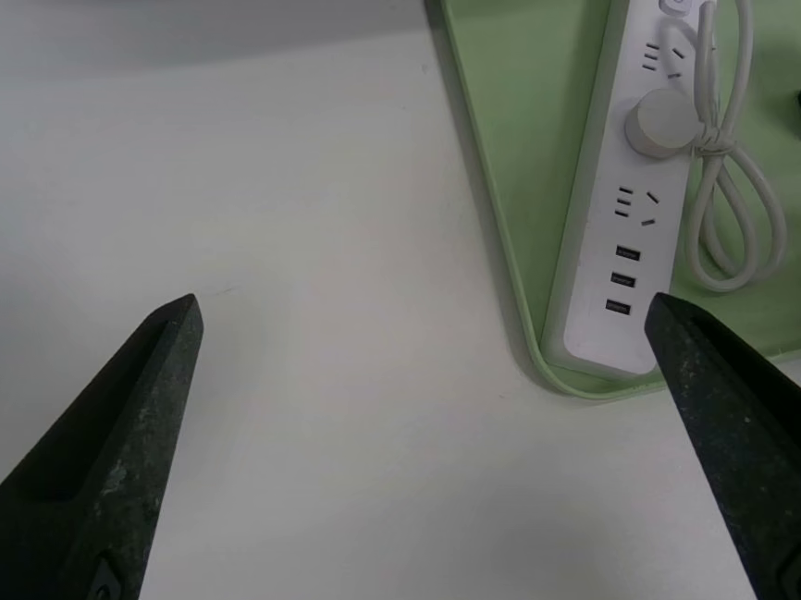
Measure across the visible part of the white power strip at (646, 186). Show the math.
Real span ≈ 5.5 cm
Edges: (577, 173), (686, 194)
Span in the image = √((686 − 577)² + (194 − 173)²) = 111 px
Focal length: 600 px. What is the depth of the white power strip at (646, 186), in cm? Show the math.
Depth = focal length × real span / span in the image = 600 × 5.5 / 111 = 29.7 cm
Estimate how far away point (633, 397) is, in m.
0.317
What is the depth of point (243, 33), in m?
0.334
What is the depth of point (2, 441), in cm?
28.7
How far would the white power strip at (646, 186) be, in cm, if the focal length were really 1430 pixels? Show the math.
Depth = focal length × real span / span in the image = 1430 × 5.5 / 111 = 70.9 cm
